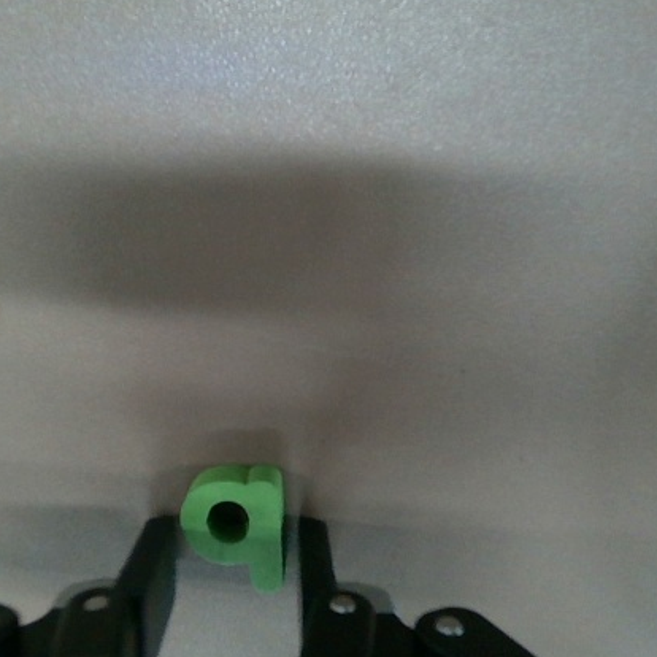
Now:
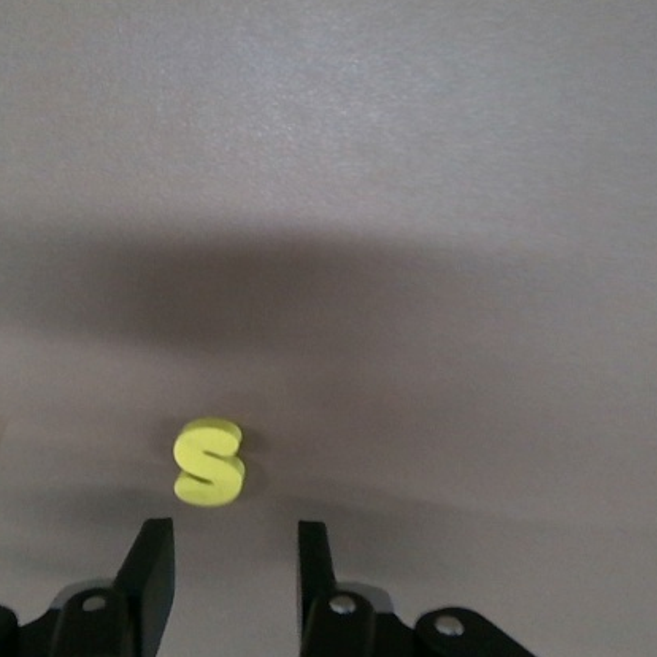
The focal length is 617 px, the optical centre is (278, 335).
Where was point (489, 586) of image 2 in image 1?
[298, 451]
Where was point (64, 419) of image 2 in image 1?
out of view
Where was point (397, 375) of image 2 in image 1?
[143, 162]
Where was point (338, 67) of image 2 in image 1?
out of view
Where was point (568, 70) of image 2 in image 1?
out of view
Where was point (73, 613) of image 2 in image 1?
on the gripper
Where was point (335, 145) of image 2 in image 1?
out of view
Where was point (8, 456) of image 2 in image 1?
out of view
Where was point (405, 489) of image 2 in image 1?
[174, 324]
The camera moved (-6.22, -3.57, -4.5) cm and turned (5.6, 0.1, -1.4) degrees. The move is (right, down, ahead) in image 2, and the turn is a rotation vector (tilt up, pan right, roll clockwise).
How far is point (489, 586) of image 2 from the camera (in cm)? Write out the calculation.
Match in image 1: (298, 451)
Lens distortion: small
Corrected for the turn = (298, 451) rotated by (-5.6, -0.1, 1.4) degrees = (294, 515)
Parallax in x = 294 − 489 = -195 px
Pixels from centre = 294 − 278 = 16 px
Depth = (focal length × move right − pixels from centre × move ahead) / parallax = (617 × (-6.22) − 16 × (-4.5)) / (-195) = (-3837.74 − (-72)) / (-195) = -3765.74 / (-195) = 19.3 cm
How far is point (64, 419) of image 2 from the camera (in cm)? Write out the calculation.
Match in image 1: out of view, so can't triangulate
Depth by eye ≈ 18.4 cm
